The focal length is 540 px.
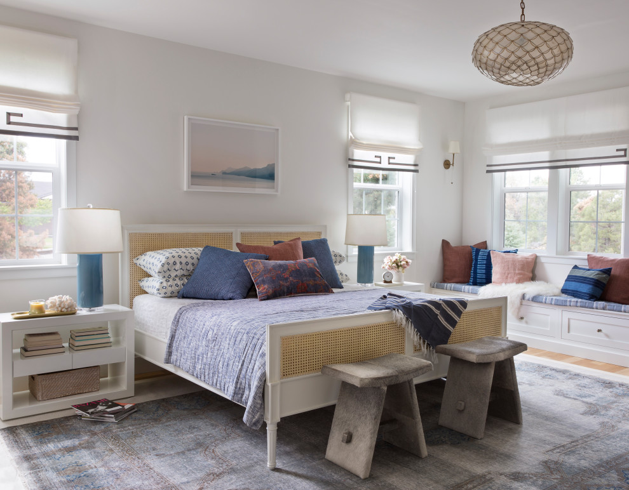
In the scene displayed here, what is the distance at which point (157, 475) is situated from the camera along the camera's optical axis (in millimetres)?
2381

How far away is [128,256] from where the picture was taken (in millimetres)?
3830

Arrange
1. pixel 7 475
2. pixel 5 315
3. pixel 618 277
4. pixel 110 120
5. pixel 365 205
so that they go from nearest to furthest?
pixel 7 475 → pixel 5 315 → pixel 110 120 → pixel 618 277 → pixel 365 205

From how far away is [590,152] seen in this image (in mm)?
5059

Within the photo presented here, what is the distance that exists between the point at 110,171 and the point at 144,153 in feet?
0.95

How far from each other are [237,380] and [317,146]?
290 cm

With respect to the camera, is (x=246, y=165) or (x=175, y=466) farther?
(x=246, y=165)

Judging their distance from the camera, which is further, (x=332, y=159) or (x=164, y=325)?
(x=332, y=159)

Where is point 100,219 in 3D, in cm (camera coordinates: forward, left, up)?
(336, 133, 16)

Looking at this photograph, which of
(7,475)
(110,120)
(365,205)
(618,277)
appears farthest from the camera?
(365,205)

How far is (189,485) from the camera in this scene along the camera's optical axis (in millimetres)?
2287

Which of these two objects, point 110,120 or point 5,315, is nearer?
point 5,315

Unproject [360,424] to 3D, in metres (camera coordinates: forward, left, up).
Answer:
(2.42, -0.21, -0.80)

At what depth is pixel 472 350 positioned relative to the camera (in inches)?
113

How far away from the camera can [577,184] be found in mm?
5254

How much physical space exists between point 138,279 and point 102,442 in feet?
4.48

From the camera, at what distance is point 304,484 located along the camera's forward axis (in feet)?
7.54

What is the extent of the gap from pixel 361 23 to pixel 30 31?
2.15 m

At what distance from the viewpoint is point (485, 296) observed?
5.31m

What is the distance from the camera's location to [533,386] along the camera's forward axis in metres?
3.79

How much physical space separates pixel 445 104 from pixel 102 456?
490 centimetres

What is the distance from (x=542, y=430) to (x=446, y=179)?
355 cm

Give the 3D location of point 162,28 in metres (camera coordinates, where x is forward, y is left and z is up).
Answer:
(3.82, 1.07, 1.53)
